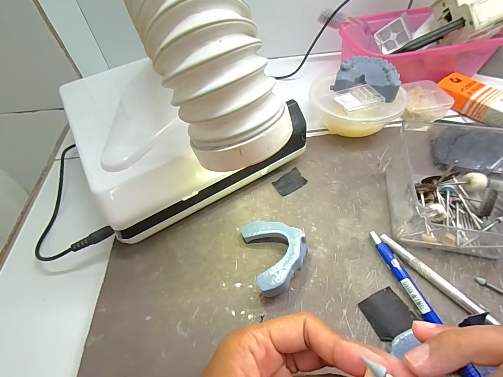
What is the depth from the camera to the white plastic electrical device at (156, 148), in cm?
28.1
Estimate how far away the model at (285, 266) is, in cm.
22.0
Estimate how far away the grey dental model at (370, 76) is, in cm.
29.8
